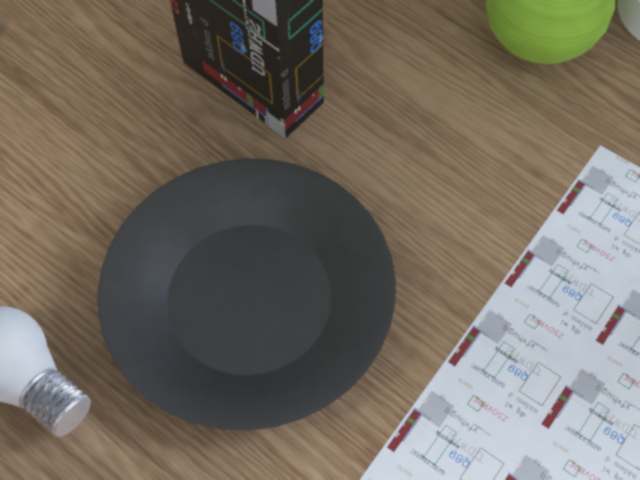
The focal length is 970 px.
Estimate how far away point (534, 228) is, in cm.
57.1
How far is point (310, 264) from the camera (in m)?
0.557
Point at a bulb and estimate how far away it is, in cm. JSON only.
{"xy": [36, 376], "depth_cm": 49.3}
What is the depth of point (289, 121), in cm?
58.9
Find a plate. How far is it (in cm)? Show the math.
Location: (246, 294)
Edge pixels: (97, 294), (395, 294)
Size in pixels = 395 - 97 = 298 px
True size ≈ 16.3 cm
Distance from the camera = focal length · true size / size in pixels = 970 · 16.3 / 298 = 53.1 cm
